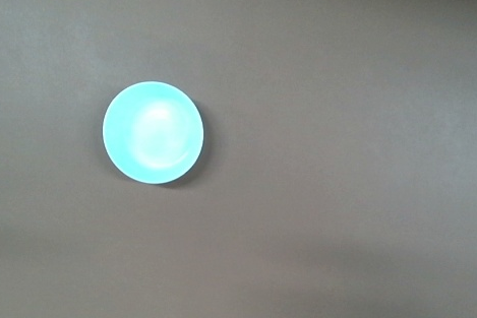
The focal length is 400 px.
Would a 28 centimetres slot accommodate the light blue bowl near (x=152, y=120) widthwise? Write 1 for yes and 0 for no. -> 1
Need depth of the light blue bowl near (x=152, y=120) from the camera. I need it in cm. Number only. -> 49.9
